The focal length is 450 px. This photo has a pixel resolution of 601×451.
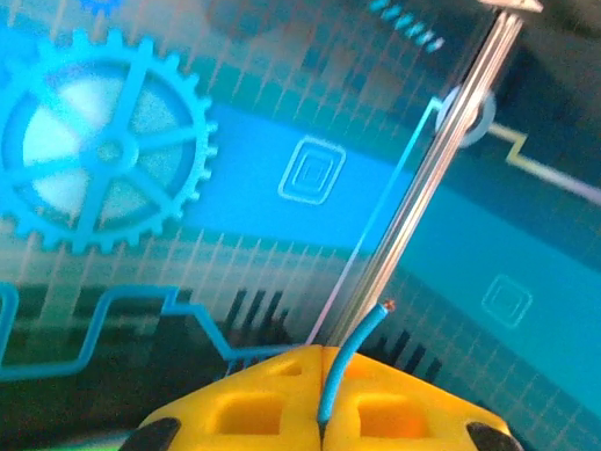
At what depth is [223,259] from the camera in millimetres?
751

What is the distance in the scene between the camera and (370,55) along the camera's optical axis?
27.93 inches

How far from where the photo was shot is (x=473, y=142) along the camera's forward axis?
2.824ft

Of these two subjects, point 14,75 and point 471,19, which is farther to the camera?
point 471,19

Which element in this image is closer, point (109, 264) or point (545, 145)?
point (109, 264)

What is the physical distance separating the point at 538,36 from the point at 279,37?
1.649 feet

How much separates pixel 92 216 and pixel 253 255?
278 mm

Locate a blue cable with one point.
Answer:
[350, 344]

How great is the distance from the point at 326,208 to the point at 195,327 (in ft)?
1.02

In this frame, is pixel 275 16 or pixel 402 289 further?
pixel 402 289

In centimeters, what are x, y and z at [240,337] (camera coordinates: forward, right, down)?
(87.4, -11.3, 21.4)

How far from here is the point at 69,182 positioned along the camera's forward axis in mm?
553

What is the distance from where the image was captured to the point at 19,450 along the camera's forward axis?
708 mm

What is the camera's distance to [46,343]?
2.114 feet

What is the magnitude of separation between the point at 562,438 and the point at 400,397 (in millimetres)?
810

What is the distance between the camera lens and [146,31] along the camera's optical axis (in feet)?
1.69

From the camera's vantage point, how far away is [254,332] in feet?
2.91

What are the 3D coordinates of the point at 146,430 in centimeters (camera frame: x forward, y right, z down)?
(6.4, -2.1, 2.8)
